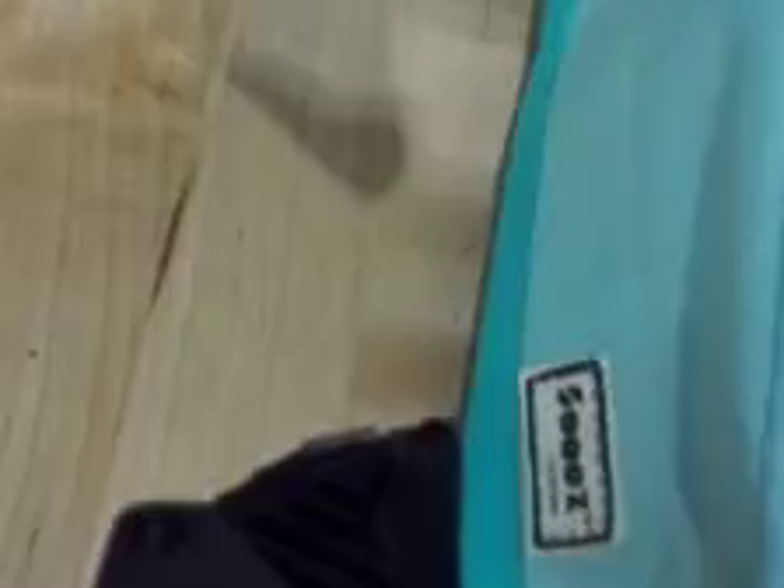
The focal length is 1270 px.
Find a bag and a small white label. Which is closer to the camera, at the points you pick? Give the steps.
Bag: pixel (736, 243), depth ≈ 20.1 cm
Small white label: pixel (561, 449), depth ≈ 22.3 cm
Comparison: 20.1 < 22.3
Closer to the camera: bag
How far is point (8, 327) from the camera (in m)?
0.270
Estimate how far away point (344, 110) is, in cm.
29.7
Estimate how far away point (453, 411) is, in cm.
27.5
